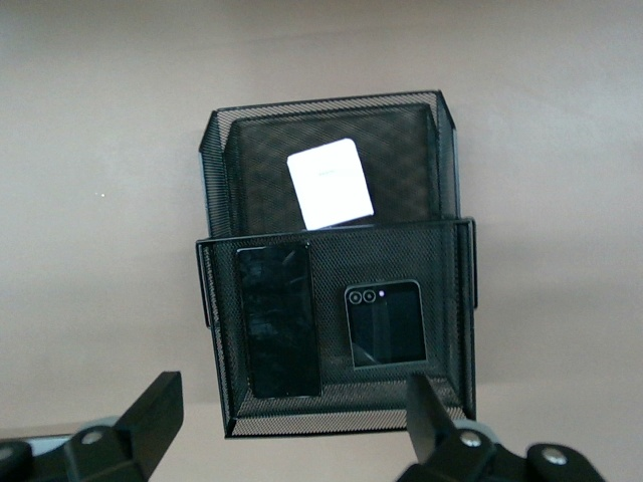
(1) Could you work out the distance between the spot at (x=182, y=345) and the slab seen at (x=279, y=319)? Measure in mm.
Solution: approximately 226 mm
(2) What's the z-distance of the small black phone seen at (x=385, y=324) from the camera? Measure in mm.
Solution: approximately 371 mm
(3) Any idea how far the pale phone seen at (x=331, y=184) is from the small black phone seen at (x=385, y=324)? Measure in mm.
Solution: approximately 155 mm
